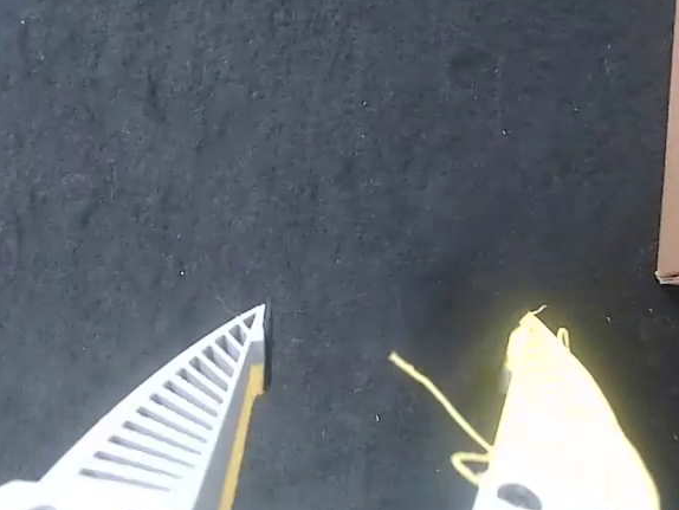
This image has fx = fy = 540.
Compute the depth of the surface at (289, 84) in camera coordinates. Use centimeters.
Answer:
20 centimeters
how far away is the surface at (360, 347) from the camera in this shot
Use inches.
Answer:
7 inches
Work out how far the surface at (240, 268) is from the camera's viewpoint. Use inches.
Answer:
8 inches
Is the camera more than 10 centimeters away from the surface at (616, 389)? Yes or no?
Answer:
yes
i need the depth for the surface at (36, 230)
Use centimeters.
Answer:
20 centimeters
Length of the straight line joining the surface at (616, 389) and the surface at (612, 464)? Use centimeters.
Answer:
11 centimeters
